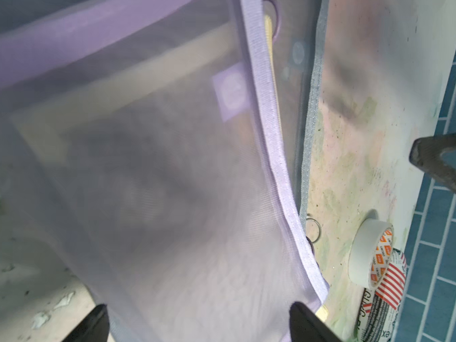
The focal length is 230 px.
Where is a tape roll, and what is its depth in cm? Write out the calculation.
Position in the image: (371, 250)
Edges: (360, 285), (379, 221)
Size in the image = √((379 - 360)² + (285 - 221)²) = 67 px
Actual size ≈ 8.7 cm
Distance = focal length · actual size / size in the image = 230 · 8.7 / 67 = 29.9 cm
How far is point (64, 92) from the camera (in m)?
0.09
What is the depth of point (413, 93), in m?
0.37
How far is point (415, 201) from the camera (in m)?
0.51
